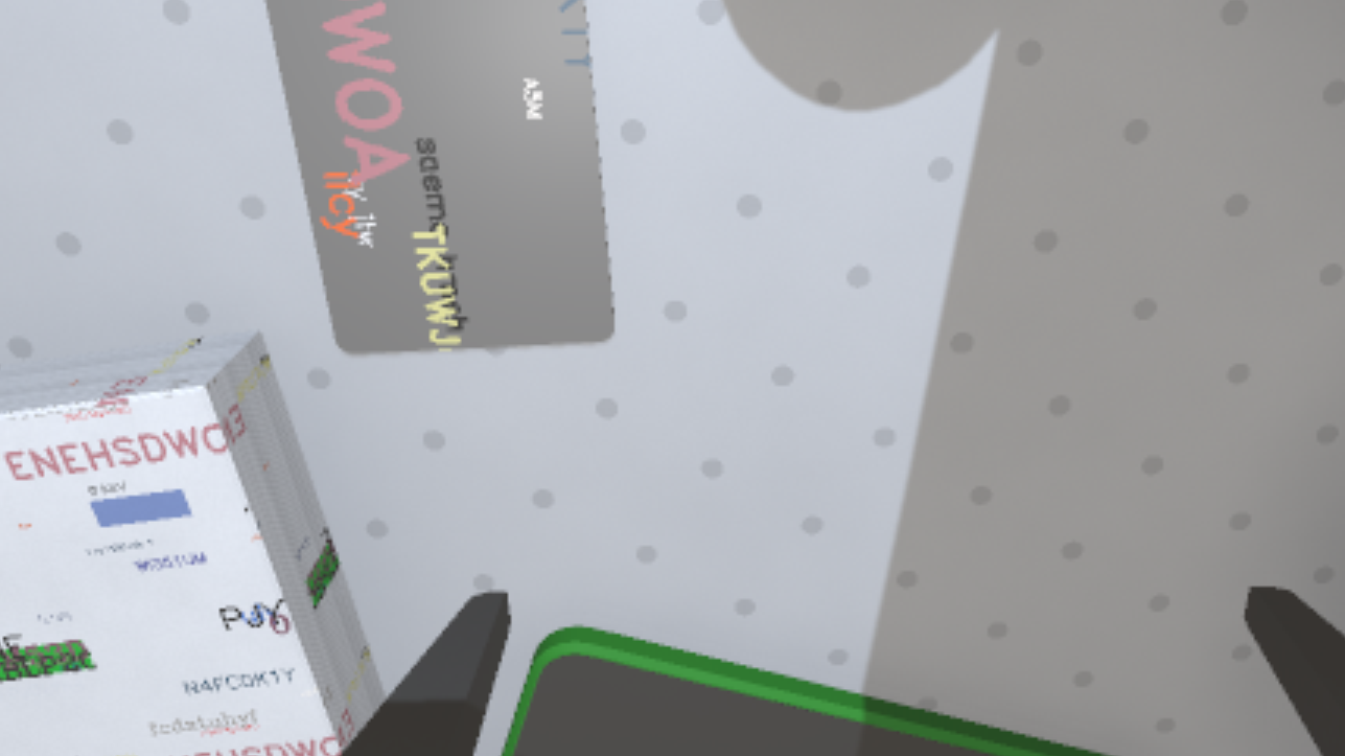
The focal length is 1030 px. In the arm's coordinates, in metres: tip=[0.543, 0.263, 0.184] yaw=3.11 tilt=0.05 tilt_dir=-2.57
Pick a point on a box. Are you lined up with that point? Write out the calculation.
Box: at (130, 600)
Spot straight below the gripper: (793, 250)
Error right in the image ≈ -0.124 m
Error up in the image ≈ -0.056 m
Image right, in the arm's axes = (cos(yaw), sin(yaw)) = (cos(3.11), sin(3.11)) = (-1.000, 0.032)
Image up, in the arm's axes = (-sin(yaw), cos(yaw)) = (-0.032, -1.000)
Move = error right × image right + error up × image up = -0.124 × (-1.000, 0.032) + (-0.056) × (-0.032, -1.000) = (0.126, 0.052) m
Target = tip + move = (0.543, 0.263) + (0.126, 0.052) = (0.669, 0.315) m
Distance to move = √(0.126² + 0.052²) = 0.136 m
Lined up (within 0.02 m)? 0.136 ≥ 0.02, so no
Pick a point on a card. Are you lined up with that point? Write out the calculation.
Card: at (440, 101)
Spot straight below the gripper: (793, 250)
Error right in the image ≈ -0.062 m
Error up in the image ≈ 0.030 m
Image right, in the arm's axes = (cos(yaw), sin(yaw)) = (cos(3.11), sin(3.11)) = (-1.000, 0.032)
Image up, in the arm's axes = (-sin(yaw), cos(yaw)) = (-0.032, -1.000)
Move = error right × image right + error up × image up = -0.062 × (-1.000, 0.032) + 0.030 × (-0.032, -1.000) = (0.061, -0.032) m
Target = tip + move = (0.543, 0.263) + (0.061, -0.032) = (0.604, 0.231) m
Distance to move = √(0.061² + (-0.032)²) = 0.069 m
Lined up (within 0.02 m)? 0.069 ≥ 0.02, so no
